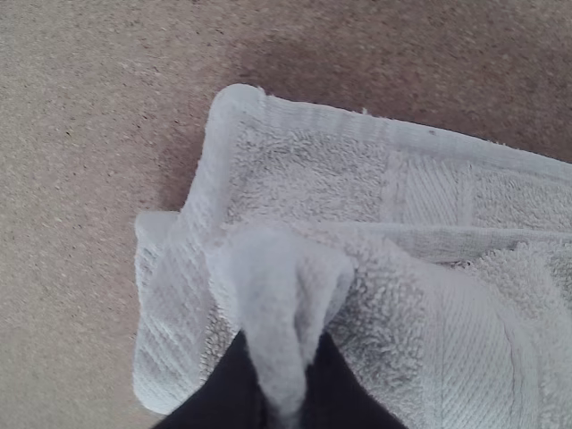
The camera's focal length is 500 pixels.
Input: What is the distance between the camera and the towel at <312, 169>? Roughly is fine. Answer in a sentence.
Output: It's 14 cm away.
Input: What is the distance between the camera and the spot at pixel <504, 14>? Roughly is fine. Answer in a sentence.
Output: It's 13 cm away.
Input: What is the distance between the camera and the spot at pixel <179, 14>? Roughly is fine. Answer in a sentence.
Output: It's 14 cm away.
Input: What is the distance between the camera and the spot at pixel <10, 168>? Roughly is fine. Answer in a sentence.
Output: It's 16 cm away.
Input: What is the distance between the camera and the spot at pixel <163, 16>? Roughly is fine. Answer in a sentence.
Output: It's 14 cm away.
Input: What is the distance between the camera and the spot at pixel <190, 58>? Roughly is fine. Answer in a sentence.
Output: It's 14 cm away.
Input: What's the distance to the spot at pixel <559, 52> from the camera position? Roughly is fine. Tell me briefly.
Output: Depth: 13 cm.
